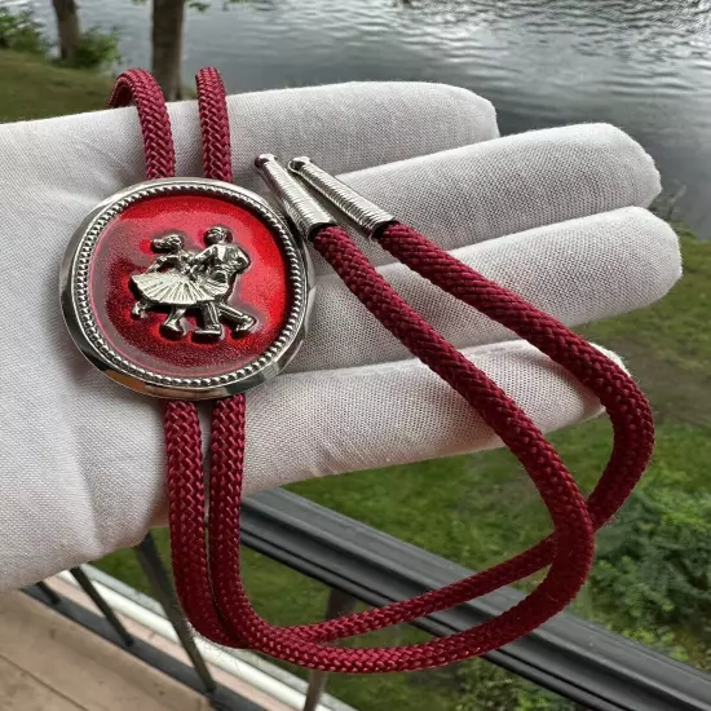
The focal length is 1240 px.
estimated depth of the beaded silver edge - 0.217 meters
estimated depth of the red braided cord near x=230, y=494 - 0.215 meters
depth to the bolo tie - 0.225 meters
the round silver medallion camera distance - 0.223 meters
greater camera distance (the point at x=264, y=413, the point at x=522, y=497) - The point at x=522, y=497
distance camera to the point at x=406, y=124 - 0.258 meters
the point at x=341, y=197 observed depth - 0.229 meters
